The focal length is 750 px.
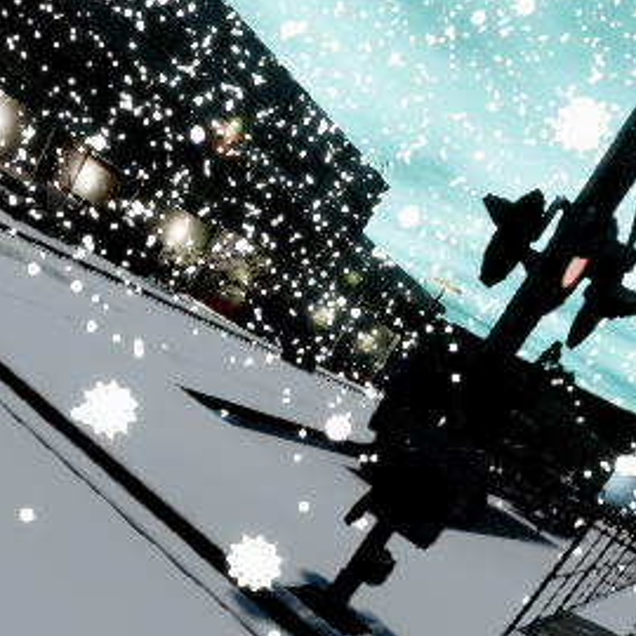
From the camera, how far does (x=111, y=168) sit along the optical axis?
4135 cm

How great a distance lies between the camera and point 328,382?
47.7 metres

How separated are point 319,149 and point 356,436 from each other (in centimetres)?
3871

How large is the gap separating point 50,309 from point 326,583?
8834 mm

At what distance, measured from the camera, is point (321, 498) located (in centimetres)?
1156

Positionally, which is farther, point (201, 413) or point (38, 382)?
point (201, 413)

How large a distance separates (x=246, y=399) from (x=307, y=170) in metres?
43.3

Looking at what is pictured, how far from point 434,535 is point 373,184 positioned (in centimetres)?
6122

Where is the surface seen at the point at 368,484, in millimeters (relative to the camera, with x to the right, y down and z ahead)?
(1216, 4206, 19092)

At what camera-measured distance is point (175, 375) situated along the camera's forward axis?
1502 centimetres

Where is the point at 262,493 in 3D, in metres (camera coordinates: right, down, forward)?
(-0.71, 2.30, 9.70)

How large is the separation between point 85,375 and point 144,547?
4.62 m

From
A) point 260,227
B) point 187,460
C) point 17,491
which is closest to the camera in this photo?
point 17,491

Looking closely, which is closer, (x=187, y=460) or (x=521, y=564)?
(x=187, y=460)

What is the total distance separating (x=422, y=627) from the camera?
316 inches

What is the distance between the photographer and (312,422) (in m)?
20.4

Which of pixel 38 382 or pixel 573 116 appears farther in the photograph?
pixel 38 382

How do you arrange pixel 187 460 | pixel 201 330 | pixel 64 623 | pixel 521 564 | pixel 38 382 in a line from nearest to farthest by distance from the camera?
pixel 64 623 → pixel 38 382 → pixel 187 460 → pixel 521 564 → pixel 201 330

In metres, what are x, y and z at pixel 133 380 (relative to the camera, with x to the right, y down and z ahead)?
(-3.01, 1.02, 12.06)

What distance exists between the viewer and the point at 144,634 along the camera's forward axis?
4.86 meters

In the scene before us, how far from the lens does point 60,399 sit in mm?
8337

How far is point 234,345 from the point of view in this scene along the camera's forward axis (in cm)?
3509

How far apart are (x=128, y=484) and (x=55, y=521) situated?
1585 mm
